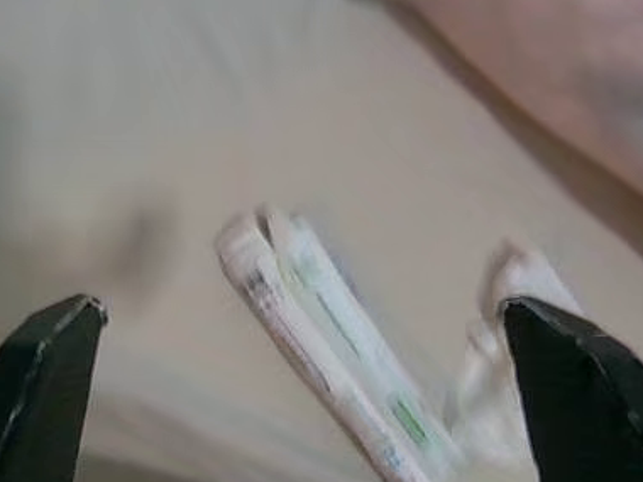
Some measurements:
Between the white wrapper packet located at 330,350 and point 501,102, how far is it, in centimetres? Approximately 13.4 cm
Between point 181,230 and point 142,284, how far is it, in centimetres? Approximately 2.6 cm
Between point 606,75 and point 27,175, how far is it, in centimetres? Approximately 23.7 cm
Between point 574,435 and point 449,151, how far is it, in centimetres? Approximately 21.8 cm
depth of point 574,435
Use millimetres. Approximately 93 mm
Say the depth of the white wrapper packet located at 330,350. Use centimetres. Approximately 27.3 cm
